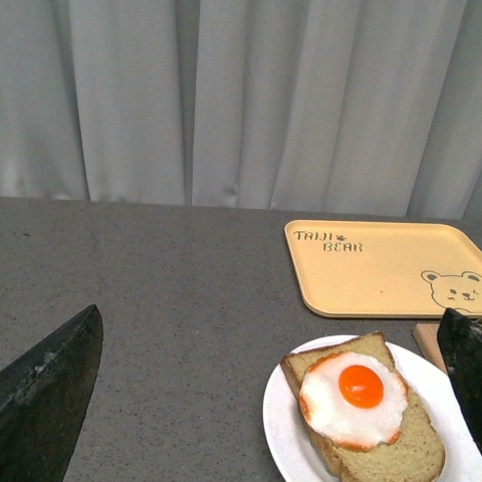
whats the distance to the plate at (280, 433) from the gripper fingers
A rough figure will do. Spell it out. Twenty-eight centimetres
